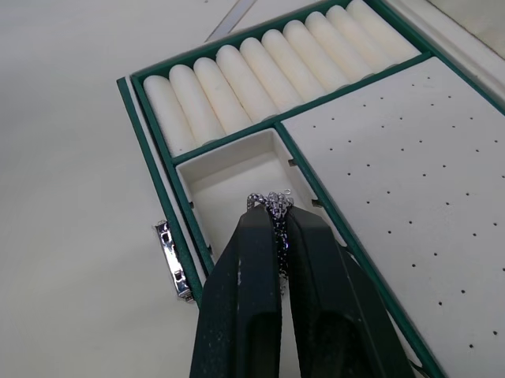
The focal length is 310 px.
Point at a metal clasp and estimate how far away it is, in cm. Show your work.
Pixel: (183, 290)
Edges: (159, 222), (187, 302)
Span in the image = sqrt((187 - 159)^2 + (302 - 222)^2) = 85 px
True span: about 3.4 cm
Distance = focal length * true span / span in the image = 310 * 3.4 / 85 = 12.4 cm
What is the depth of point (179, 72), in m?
0.169
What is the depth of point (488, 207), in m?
0.119
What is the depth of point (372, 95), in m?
0.150
